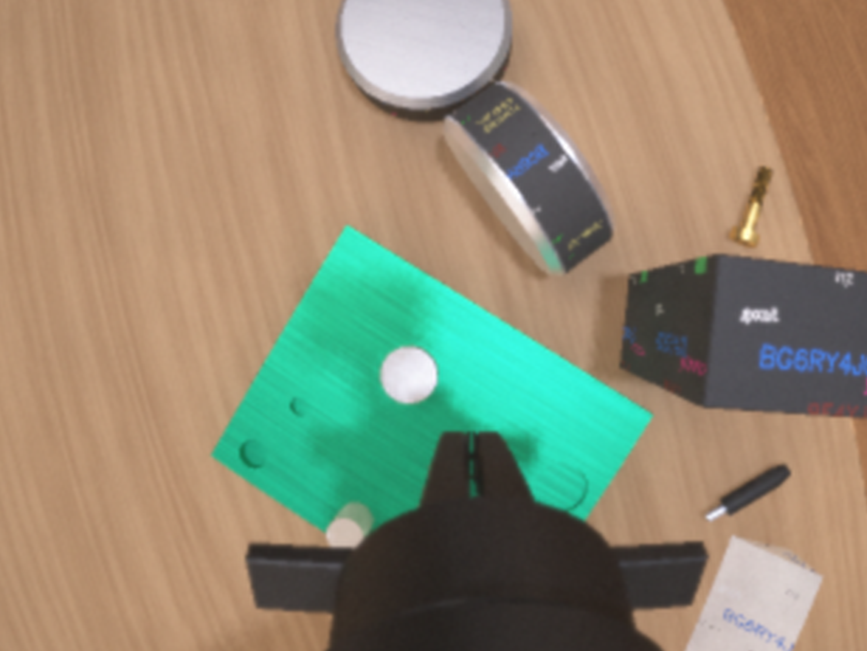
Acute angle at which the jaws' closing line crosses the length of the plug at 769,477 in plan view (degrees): 29 deg
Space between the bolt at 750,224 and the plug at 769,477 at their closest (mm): 111 mm
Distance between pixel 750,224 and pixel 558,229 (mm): 121 mm
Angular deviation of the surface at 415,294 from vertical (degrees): 90 deg
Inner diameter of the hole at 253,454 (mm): 15 mm
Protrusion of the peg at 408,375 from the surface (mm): 13 mm
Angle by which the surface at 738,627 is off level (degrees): 51 deg
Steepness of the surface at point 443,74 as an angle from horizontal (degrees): 0 deg
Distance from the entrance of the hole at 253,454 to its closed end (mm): 9 mm
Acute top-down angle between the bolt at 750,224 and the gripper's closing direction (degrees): 69 deg
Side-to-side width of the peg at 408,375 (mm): 25 mm
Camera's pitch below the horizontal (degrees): 85 deg
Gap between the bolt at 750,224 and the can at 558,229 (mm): 70 mm
